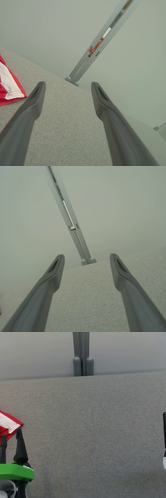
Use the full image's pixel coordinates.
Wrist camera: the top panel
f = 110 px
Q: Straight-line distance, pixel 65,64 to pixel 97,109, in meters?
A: 0.695 meters or so.
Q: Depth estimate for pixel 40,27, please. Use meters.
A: Roughly 0.616 meters.
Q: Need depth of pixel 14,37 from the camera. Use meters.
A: It's roughly 0.627 meters from the lens.
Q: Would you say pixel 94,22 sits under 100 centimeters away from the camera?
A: yes
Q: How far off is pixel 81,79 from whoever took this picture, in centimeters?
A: The depth is 81.9 centimeters.
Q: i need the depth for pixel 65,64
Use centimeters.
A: 75.6 centimeters from the camera.
